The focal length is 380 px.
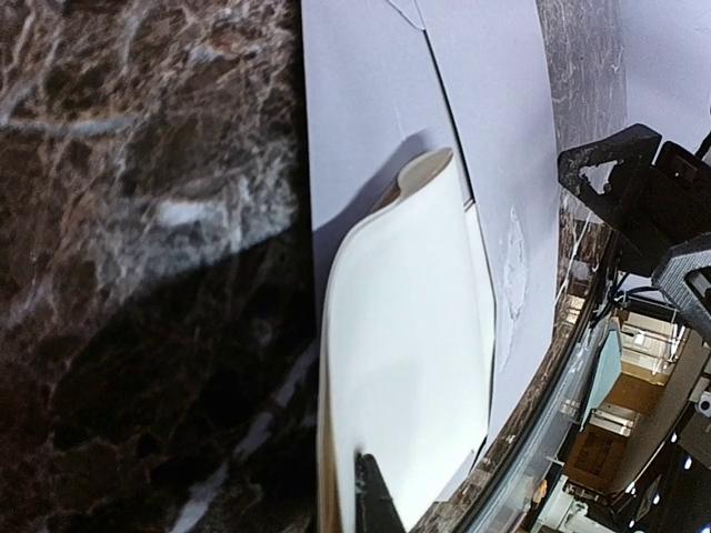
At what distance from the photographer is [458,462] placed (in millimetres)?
147

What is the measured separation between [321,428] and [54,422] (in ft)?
0.165

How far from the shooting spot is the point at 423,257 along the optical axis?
8.5cm

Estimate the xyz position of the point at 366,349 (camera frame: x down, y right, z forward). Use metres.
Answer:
(0.017, 0.004, 0.079)

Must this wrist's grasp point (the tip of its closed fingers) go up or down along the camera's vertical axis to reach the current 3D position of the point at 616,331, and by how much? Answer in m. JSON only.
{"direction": "down", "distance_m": 0.092}

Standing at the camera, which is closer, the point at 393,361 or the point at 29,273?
the point at 29,273

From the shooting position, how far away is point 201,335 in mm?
58

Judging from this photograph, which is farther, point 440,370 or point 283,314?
point 440,370

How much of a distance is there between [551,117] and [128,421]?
7.49 inches

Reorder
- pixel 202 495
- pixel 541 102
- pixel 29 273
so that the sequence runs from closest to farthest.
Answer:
1. pixel 29 273
2. pixel 202 495
3. pixel 541 102

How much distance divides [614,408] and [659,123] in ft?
17.861

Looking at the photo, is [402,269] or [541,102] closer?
[402,269]

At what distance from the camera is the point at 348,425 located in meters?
0.081

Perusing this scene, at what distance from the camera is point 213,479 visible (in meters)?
0.064

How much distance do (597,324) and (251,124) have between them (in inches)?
23.48

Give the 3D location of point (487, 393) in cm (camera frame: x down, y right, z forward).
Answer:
(5.5, 6.2, 15.3)

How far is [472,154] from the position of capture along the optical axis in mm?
102

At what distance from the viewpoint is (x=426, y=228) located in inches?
3.26

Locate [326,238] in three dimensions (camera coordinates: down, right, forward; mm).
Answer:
(-6, -4, 71)

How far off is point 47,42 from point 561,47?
0.218 meters

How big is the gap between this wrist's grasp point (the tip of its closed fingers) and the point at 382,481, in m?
0.018

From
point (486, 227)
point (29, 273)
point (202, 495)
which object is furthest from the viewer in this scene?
point (486, 227)

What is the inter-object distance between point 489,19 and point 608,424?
5.966 meters

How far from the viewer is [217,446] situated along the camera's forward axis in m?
0.064

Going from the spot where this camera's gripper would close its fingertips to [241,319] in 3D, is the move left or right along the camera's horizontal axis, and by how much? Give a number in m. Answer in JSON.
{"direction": "left", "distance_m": 0.020}

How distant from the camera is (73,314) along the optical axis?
0.042m

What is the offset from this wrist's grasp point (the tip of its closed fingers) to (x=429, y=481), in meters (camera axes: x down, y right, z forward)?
(0.027, 0.029, 0.036)
